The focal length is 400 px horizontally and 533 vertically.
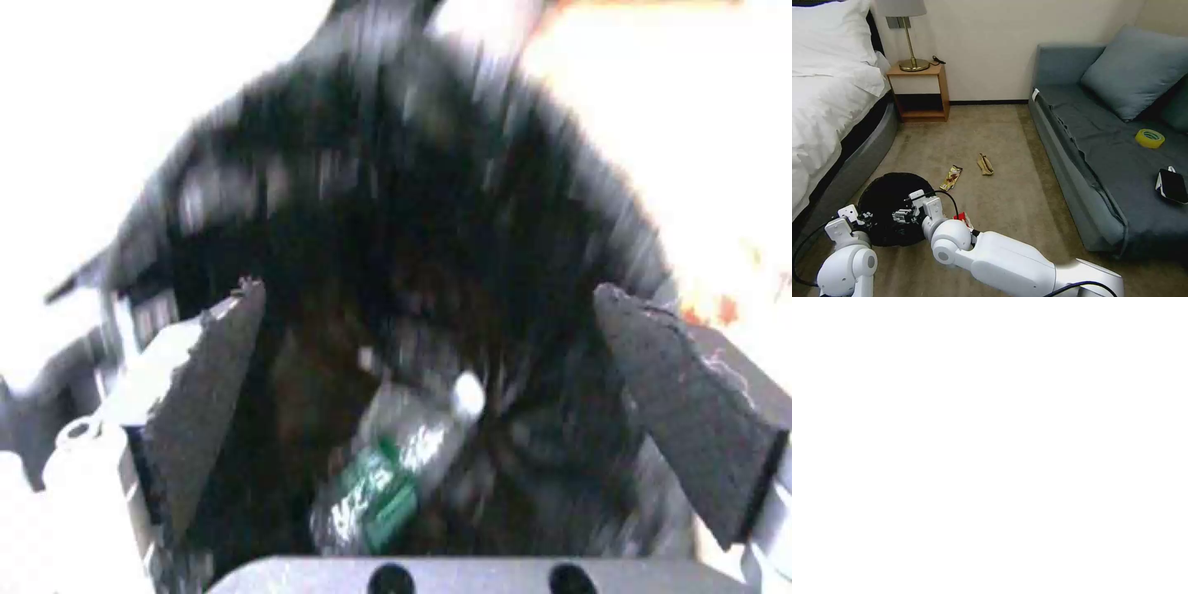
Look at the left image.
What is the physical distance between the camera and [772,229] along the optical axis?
0.543 meters

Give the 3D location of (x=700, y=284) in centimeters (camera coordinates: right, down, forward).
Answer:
(40.3, -1.3, 52.9)

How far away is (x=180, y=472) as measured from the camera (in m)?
0.079

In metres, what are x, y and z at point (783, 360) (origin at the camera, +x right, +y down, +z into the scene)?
(0.441, 0.054, 0.456)

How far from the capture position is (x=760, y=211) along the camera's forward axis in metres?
0.562

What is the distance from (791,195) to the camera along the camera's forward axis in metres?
0.562

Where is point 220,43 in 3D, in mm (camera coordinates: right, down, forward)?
(-207, -225, 468)

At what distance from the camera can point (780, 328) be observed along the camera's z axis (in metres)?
0.477

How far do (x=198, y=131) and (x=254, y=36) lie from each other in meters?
0.339

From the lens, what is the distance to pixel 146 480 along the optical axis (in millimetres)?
72

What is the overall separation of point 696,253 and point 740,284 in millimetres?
60

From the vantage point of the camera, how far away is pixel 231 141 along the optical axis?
229mm

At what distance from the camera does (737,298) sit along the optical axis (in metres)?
0.505

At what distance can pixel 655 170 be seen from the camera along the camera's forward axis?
0.659 m
